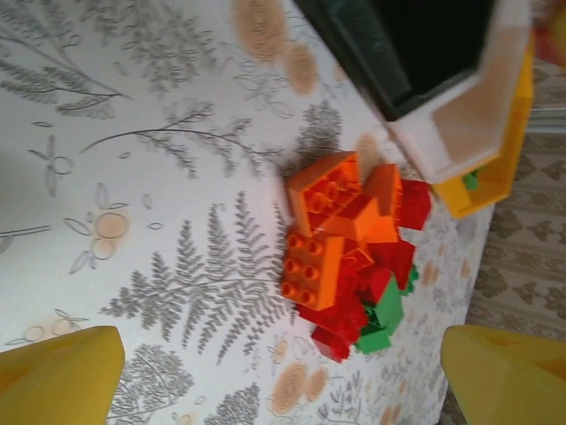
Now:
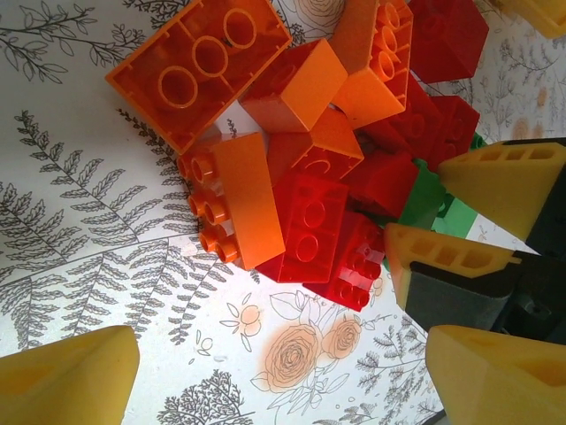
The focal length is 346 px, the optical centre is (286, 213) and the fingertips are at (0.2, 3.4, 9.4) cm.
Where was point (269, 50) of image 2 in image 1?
[351, 194]
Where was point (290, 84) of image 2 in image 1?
[360, 216]
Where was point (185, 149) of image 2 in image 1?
[312, 235]
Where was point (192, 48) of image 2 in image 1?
[327, 186]
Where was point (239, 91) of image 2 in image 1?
[336, 211]
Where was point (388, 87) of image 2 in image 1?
[391, 226]
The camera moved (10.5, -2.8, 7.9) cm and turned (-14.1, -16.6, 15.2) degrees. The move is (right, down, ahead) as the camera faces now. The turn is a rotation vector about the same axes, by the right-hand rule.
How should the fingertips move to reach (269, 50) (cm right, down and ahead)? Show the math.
Match in image 1: (351, 194)
Lens distortion: small
Without the rotation = (351, 194) rotated by (14.1, 16.6, -15.2) degrees = (449, 65)
Parallax in x = 449 − 269 = 180 px
Pixels from centre = 449 − 286 = 163 px
Depth = (focal length × move right − pixels from centre × move ahead) / parallax = (346 × 10.5 − 163 × 7.9) / 180 = (3633 − 1287.7) / 180 = 2345.3 / 180 = 13.0 cm
Right of the camera = (x − centre x) × depth / focal length = (269 − 286) × 13.0 / 346 = -0.6 cm
Down from the camera = (y − centre y) × depth / focal length = (50 − 213) × 13.0 / 346 = -6.1 cm
Offset = (right, down, depth) − fingertips = (-0.6, -6.1, 13.0) − (0.2, 3.4, 9.4) = (-0.8, -9.5, 3.6) cm
Between the fingers? no
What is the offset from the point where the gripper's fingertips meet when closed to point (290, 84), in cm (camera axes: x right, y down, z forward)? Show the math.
Match in image 1: (360, 216)
Lens distortion: small
Without the rotation = (360, 216) rotated by (14.1, 16.6, -15.2) degrees = (465, 87)
Parallax in x = 465 − 290 = 175 px
Pixels from centre = 465 − 286 = 179 px
Depth = (focal length × move right − pixels from centre × move ahead) / parallax = (346 × 10.5 − 179 × 7.9) / 175 = (3633 − 1414.1) / 175 = 2218.9 / 175 = 12.7 cm
Right of the camera = (x − centre x) × depth / focal length = (290 − 286) × 12.7 / 346 = 0.1 cm
Down from the camera = (y − centre y) × depth / focal length = (84 − 213) × 12.7 / 346 = -4.7 cm
Offset = (right, down, depth) − fingertips = (0.1, -4.7, 12.7) − (0.2, 3.4, 9.4) = (-0.1, -8.1, 3.3) cm
Between the fingers? no
